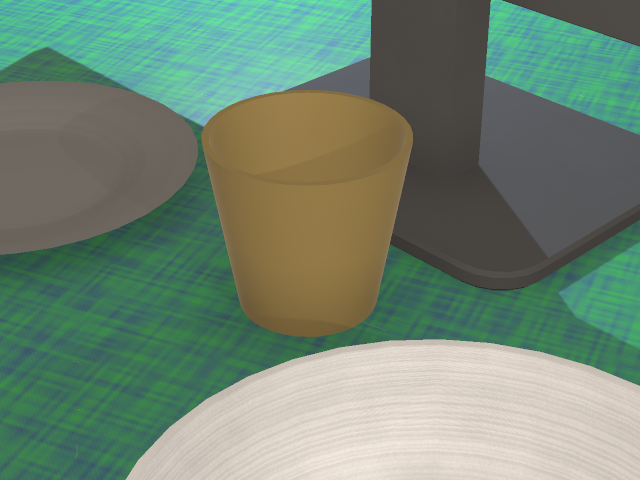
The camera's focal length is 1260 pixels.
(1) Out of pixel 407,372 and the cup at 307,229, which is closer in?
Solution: Of pixel 407,372 and the cup at 307,229, nearest the camera position is pixel 407,372.
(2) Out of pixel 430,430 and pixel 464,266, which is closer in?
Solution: Of pixel 430,430 and pixel 464,266, nearest the camera position is pixel 430,430.
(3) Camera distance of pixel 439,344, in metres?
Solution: The camera sees pixel 439,344 at a depth of 0.411 m.
